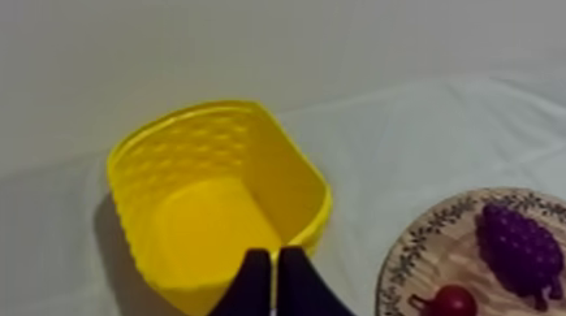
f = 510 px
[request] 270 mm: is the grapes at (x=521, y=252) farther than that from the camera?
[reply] Yes
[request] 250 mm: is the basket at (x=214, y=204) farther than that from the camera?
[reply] Yes
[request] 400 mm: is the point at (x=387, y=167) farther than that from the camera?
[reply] Yes
